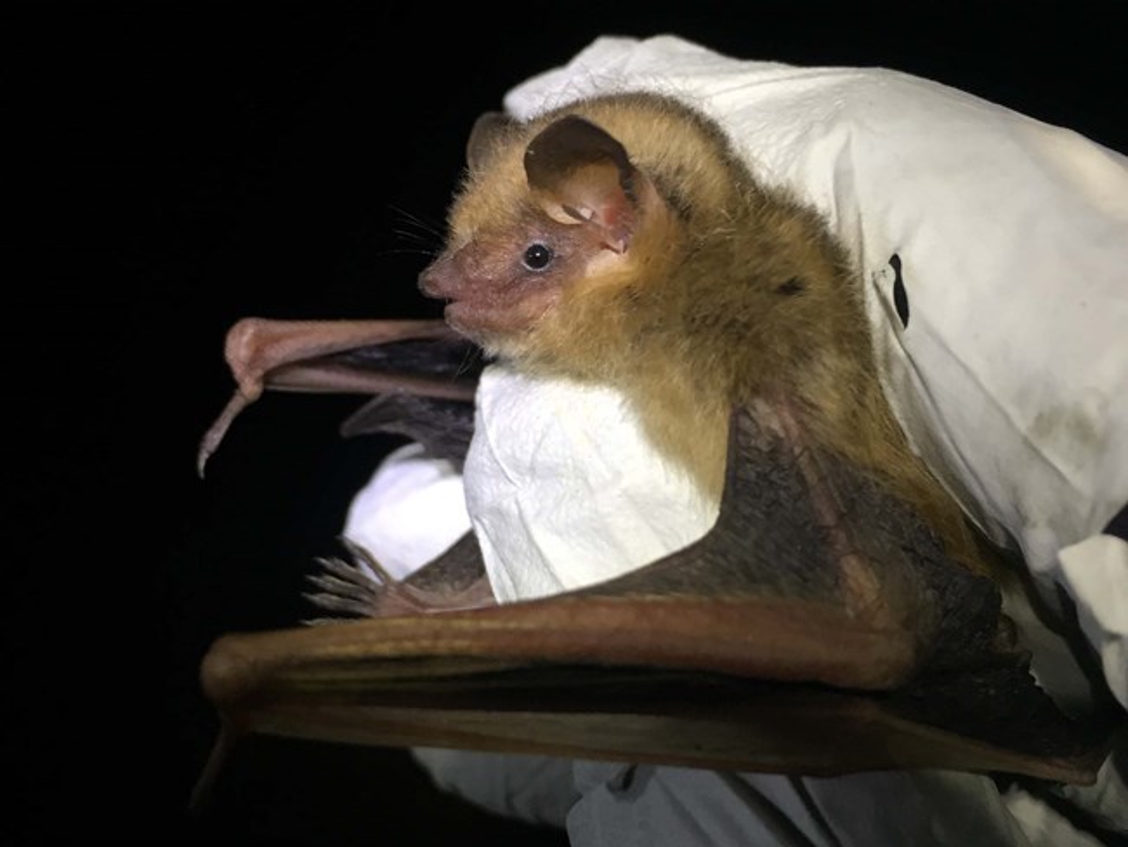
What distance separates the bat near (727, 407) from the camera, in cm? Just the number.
13.7

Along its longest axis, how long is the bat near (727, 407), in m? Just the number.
0.085

